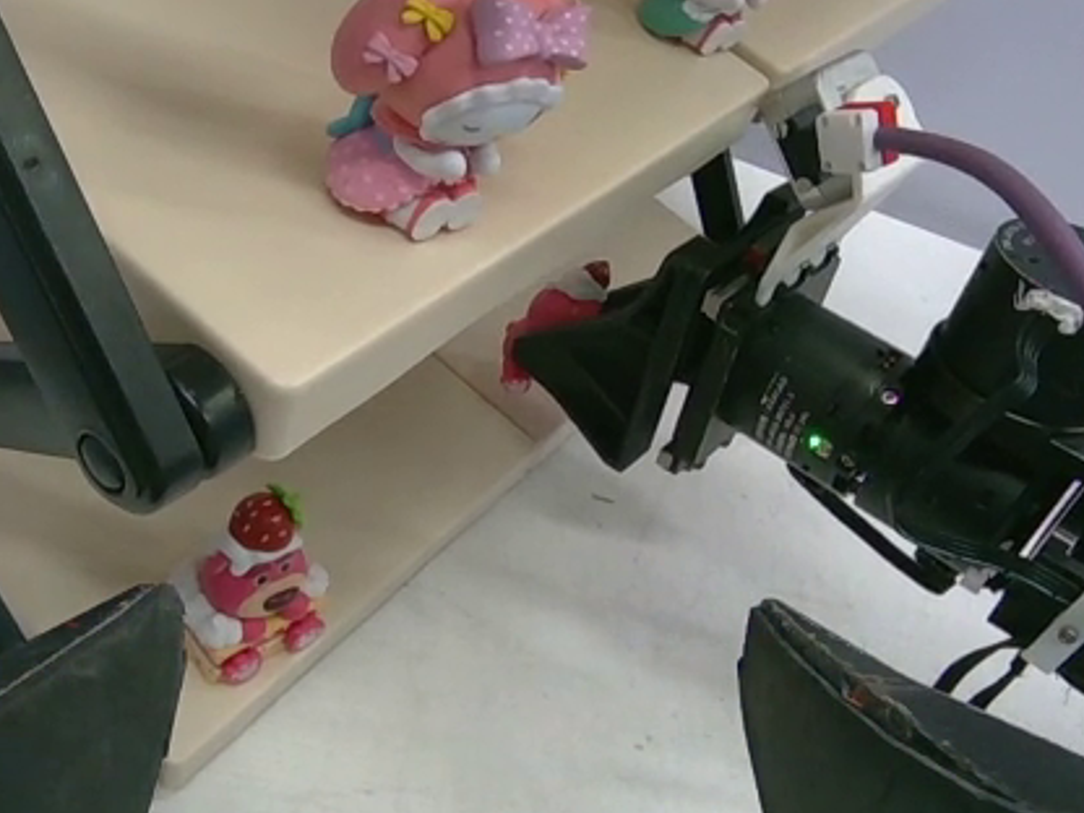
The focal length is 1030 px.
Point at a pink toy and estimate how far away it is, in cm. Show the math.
Pixel: (459, 45)
Endpoints: (341, 23), (508, 135)
Size in the image = sqrt((508 - 341)^2 + (135 - 23)^2) = 201 px
Physical size ≈ 3.8 cm
Depth = focal length * physical size / size in the image = 1030 * 3.8 / 201 = 19.5 cm
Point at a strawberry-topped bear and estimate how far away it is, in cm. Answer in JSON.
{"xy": [251, 592], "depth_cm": 34.4}
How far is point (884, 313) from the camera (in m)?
0.72
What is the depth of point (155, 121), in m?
0.23
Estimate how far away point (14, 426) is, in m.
0.24
